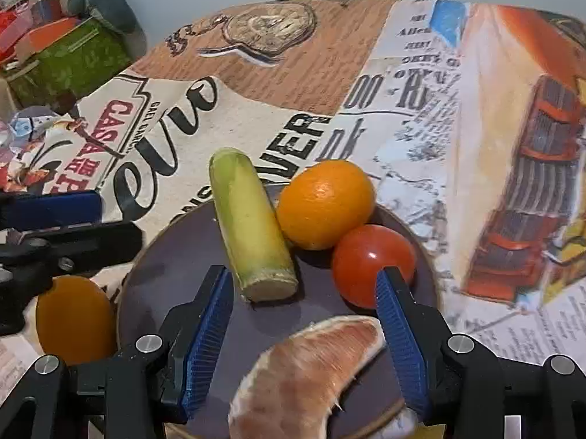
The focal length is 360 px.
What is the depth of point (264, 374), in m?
0.149
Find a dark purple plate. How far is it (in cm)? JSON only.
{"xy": [174, 262], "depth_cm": 23.2}
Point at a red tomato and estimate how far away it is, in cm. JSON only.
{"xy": [363, 262], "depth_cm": 18.0}
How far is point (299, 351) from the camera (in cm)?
16.1
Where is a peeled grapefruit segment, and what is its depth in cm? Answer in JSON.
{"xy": [301, 390], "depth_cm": 14.4}
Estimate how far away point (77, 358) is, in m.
0.163
